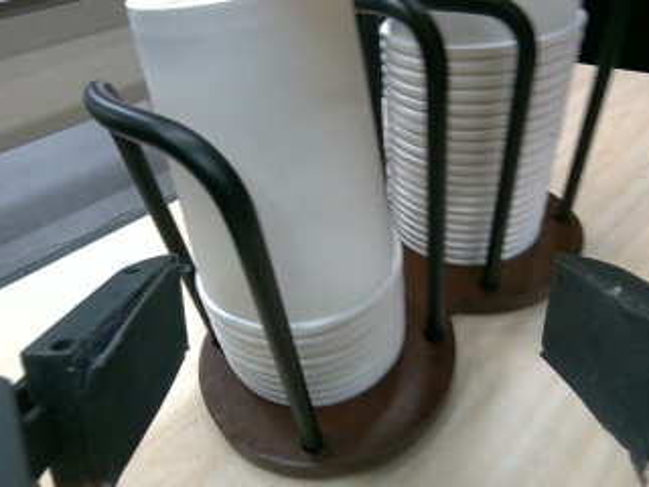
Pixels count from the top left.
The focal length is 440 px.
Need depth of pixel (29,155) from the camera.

1876 millimetres.

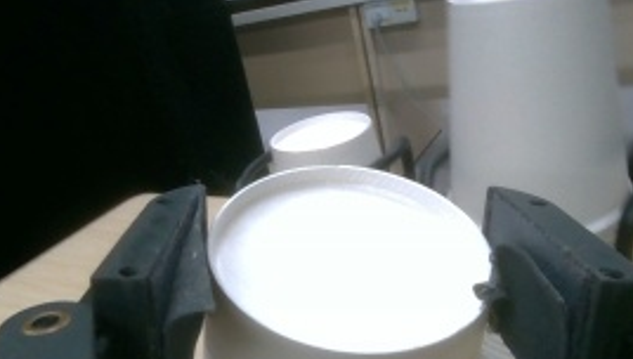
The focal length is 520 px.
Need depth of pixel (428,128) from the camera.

1968 millimetres.

